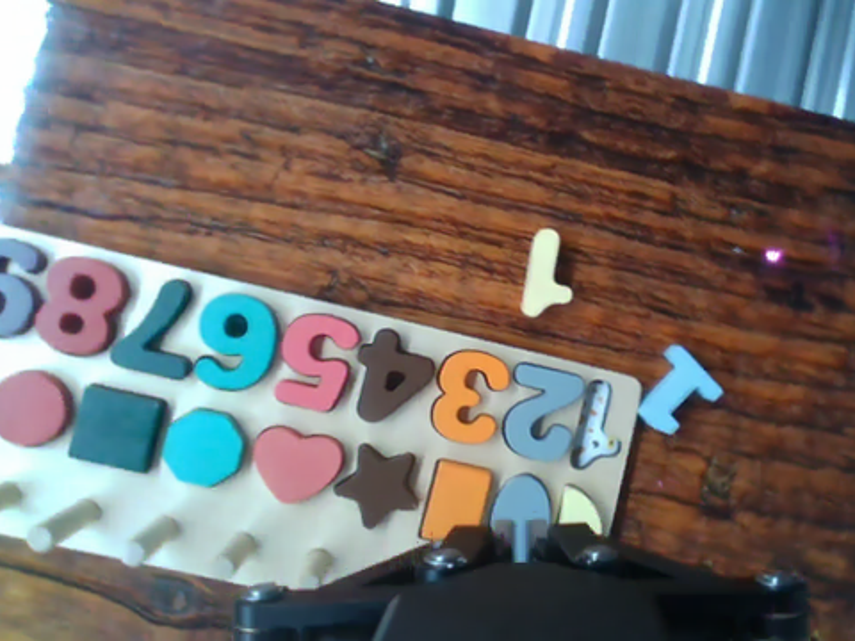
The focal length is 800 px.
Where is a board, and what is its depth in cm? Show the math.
Location: (253, 535)
Edge pixels: (241, 582), (304, 299)
Apparent span = √((304 − 241)² + (582 − 299)²) = 290 px
Physical span ≈ 14.0 cm
Distance from the camera = focal length × physical span ÷ apparent span = 800 × 14.0 ÷ 290 = 38.6 cm
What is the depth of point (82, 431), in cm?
38.0
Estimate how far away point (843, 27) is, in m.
0.44
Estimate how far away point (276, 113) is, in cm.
40.5
